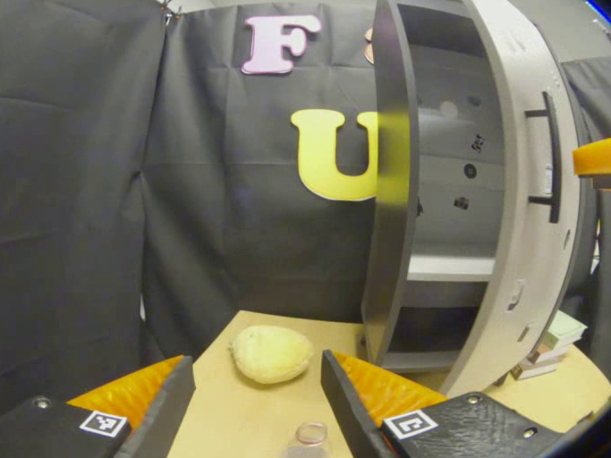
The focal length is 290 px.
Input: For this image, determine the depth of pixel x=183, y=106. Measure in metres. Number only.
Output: 0.866
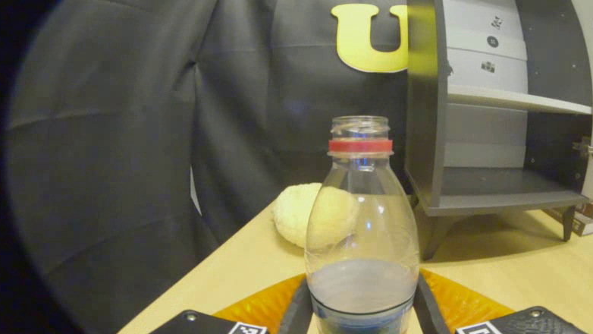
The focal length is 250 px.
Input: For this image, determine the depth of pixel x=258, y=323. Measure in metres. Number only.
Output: 0.091
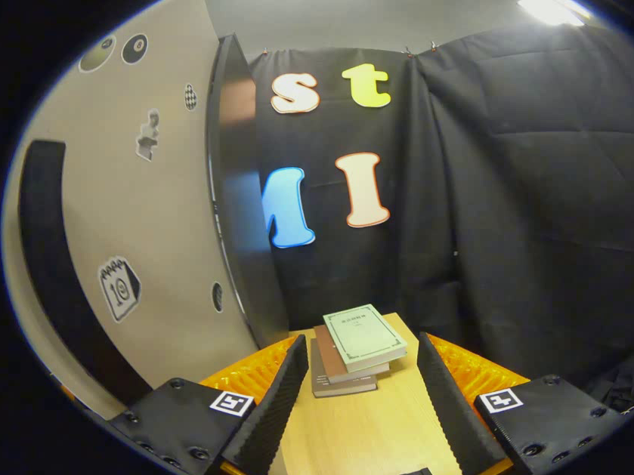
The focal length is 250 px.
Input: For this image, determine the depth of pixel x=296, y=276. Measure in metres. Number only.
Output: 0.832
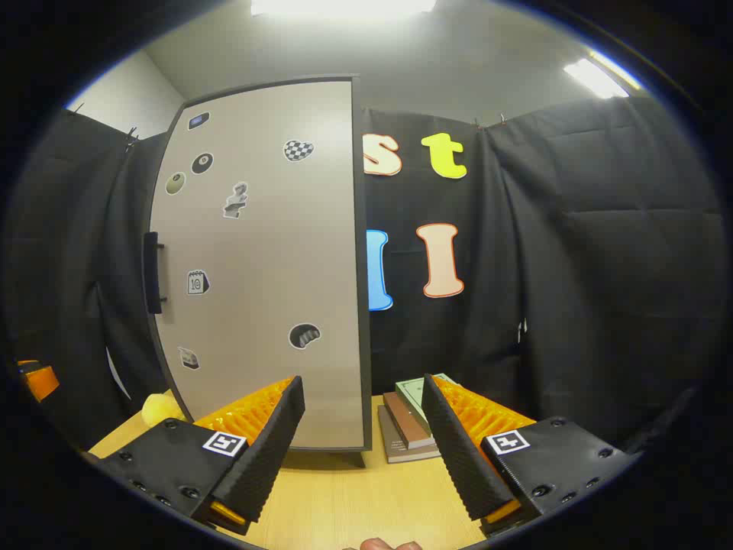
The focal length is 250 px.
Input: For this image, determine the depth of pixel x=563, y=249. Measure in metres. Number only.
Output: 0.648
